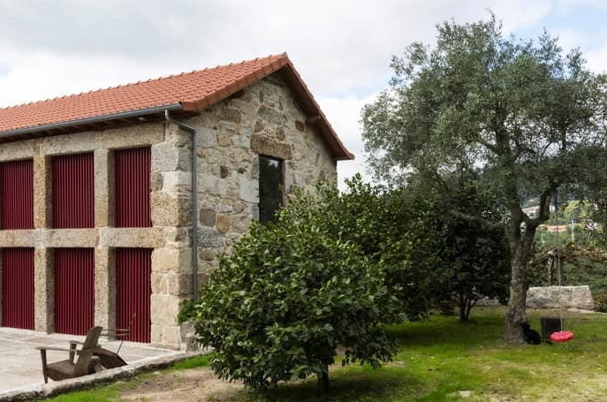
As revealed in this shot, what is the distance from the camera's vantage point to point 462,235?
531 inches

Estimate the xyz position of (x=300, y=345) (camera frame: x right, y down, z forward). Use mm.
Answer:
(-31, 1577, 6938)

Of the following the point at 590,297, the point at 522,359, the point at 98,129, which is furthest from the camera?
the point at 590,297

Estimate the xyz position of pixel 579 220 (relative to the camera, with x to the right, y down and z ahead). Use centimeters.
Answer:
(550, 39, 1289)

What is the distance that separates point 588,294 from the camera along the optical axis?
684 inches

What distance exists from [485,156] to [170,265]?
5672 millimetres

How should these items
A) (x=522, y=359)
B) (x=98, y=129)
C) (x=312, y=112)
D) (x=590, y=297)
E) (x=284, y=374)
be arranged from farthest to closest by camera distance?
(x=590, y=297) → (x=312, y=112) → (x=98, y=129) → (x=522, y=359) → (x=284, y=374)

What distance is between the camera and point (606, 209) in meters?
10.7

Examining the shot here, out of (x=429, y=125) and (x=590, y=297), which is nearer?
(x=429, y=125)

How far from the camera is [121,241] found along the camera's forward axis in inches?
446

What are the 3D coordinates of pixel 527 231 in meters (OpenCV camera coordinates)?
(3.99, 0.55, 11.46)

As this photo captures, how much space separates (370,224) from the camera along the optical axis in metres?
10.9

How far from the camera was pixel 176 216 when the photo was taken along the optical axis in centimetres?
1052

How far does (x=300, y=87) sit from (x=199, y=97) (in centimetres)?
359

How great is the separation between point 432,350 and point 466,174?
312cm

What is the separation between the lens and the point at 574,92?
10.4 meters

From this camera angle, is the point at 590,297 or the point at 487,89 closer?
the point at 487,89

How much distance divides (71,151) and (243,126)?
11.0 feet

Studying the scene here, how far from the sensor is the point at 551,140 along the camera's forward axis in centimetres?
1069

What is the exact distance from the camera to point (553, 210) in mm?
11550

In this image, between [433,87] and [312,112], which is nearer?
[433,87]

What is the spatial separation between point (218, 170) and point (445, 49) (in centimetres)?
459

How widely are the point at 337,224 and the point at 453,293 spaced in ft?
18.1
